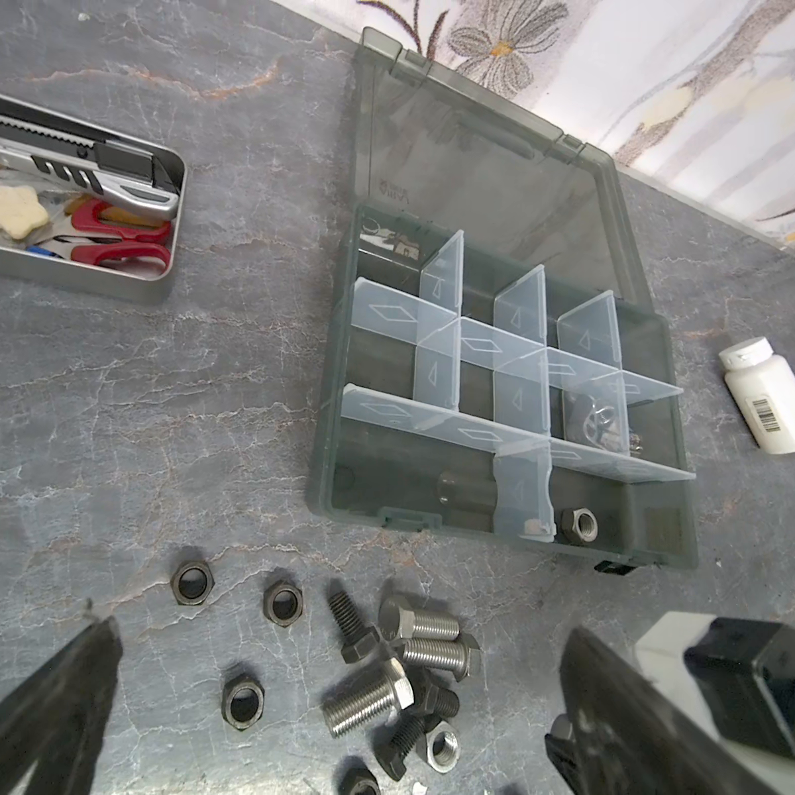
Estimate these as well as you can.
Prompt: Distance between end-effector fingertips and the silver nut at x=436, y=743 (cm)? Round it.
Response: 24 centimeters from the fingertips.

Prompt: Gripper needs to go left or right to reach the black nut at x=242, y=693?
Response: Left, no doubt.

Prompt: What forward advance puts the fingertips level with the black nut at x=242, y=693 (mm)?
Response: Around 82 millimeters forward.

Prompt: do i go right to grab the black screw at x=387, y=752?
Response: yes

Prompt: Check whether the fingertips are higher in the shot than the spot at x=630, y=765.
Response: Yes.

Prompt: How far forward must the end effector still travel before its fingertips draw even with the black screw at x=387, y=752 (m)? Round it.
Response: Roughly 0.07 meters ahead of the tips.

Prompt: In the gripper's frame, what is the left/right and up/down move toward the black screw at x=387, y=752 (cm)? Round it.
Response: Shift 3 centimeters right and 19 centimeters down.

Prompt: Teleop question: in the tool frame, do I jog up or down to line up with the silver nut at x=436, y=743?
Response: The gripper should go down.

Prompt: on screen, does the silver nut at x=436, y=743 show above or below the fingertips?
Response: In the shot, the silver nut at x=436, y=743 is below the fingertips.

